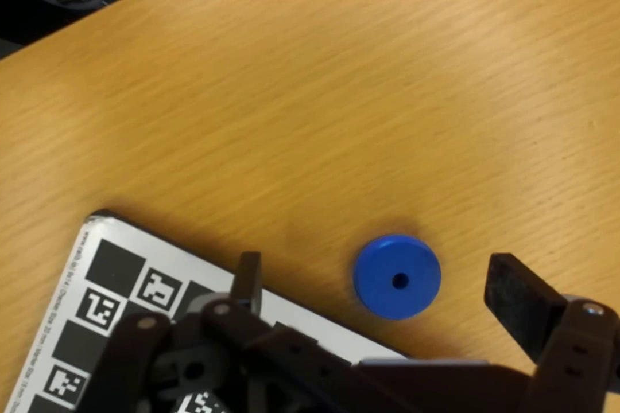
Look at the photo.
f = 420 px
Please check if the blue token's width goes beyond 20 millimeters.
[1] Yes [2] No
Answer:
1
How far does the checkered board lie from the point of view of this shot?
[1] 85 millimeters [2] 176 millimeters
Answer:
2
